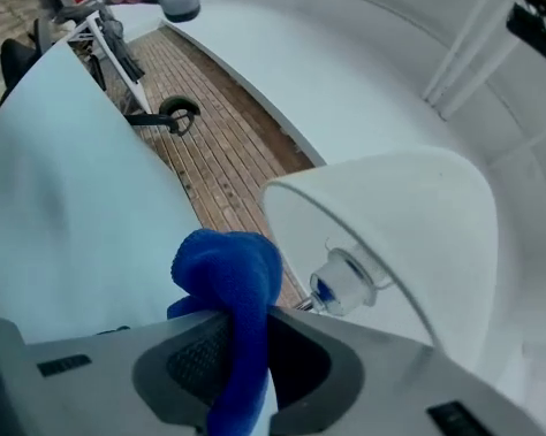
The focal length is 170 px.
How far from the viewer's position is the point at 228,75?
1202 mm

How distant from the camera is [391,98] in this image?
1.07 meters

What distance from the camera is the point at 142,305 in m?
0.18

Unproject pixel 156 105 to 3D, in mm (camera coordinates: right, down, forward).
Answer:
(-905, -922, 1078)

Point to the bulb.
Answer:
(341, 282)

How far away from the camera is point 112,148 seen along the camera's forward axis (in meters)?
0.30

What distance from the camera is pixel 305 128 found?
886 millimetres

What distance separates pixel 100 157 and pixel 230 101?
1.12 metres

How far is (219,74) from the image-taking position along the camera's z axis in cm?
120.6

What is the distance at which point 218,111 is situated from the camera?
3.506 ft

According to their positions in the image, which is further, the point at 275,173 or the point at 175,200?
the point at 275,173

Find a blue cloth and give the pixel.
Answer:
[232,282]

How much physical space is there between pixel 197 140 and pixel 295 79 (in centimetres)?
77.4

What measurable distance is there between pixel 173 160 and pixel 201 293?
1082 millimetres

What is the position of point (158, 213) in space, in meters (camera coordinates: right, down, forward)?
(-0.306, -0.015, 0.409)

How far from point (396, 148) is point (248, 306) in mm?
1203

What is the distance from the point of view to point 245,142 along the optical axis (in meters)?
1.00

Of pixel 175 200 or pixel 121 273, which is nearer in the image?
pixel 121 273

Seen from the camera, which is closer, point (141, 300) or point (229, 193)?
point (141, 300)
